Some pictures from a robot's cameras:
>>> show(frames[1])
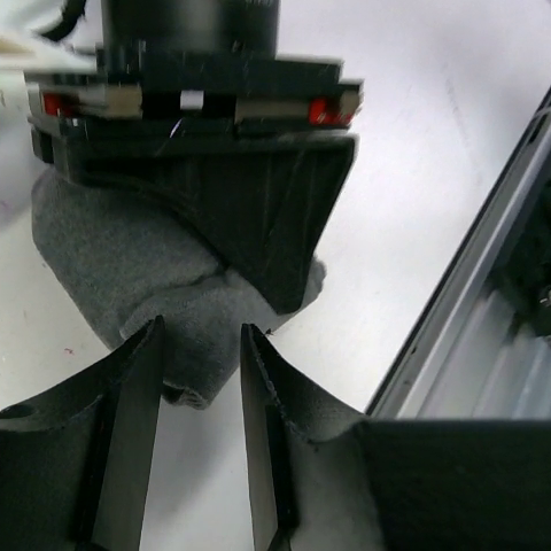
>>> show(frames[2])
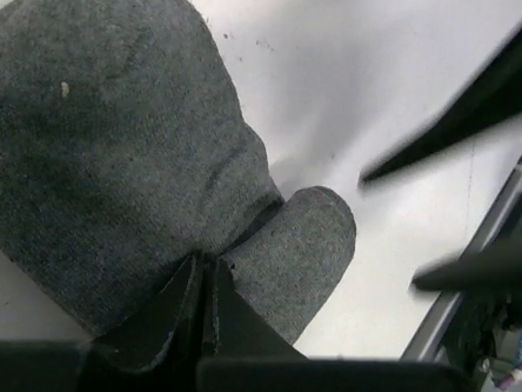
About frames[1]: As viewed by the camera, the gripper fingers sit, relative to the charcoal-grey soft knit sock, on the right.
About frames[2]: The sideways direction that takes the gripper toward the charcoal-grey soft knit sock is left.
